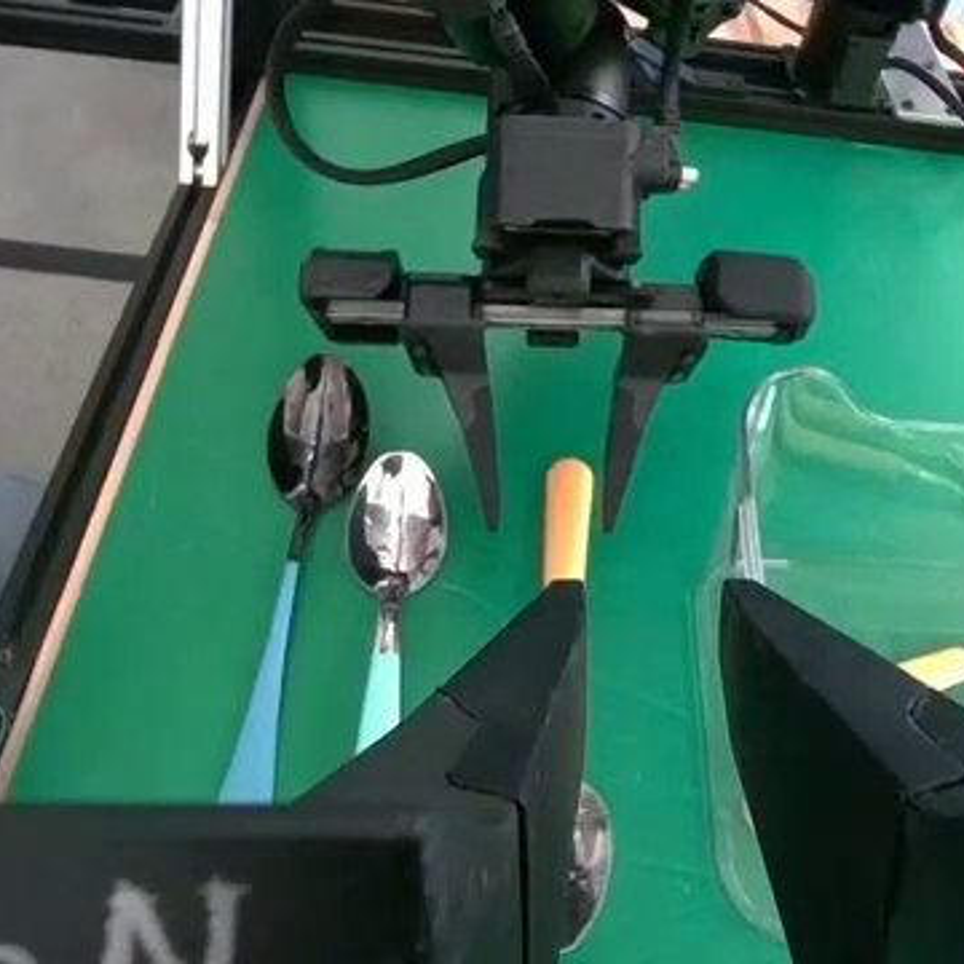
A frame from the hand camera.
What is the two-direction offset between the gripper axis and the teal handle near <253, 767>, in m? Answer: 0.123 to the left, 0.137 down
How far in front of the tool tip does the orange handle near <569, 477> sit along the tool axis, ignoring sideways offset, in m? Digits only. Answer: 0.247
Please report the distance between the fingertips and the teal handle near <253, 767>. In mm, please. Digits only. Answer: 232
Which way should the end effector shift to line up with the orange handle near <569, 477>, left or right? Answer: left
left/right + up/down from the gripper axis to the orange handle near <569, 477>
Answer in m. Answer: 0.020 to the left, 0.074 down
